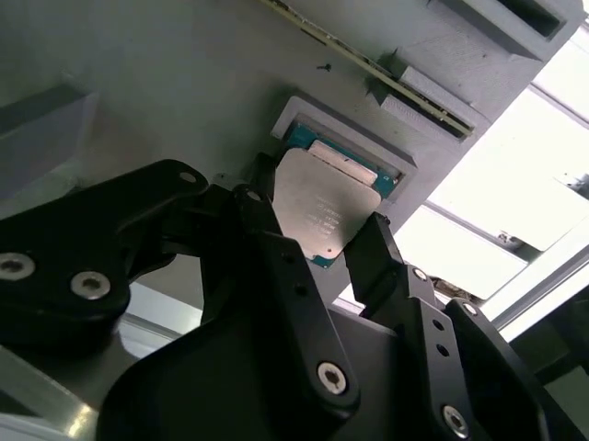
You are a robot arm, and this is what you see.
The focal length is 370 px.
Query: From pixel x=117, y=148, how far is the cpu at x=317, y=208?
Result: 9.1 centimeters
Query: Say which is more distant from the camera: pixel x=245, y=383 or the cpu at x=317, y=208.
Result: The cpu at x=317, y=208
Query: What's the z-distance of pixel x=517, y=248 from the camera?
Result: 18.5 centimeters
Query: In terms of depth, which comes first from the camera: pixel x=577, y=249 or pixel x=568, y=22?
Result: Pixel x=568, y=22
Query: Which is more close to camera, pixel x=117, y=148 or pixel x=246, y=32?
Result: Pixel x=246, y=32
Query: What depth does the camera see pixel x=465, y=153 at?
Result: 15.0 centimeters
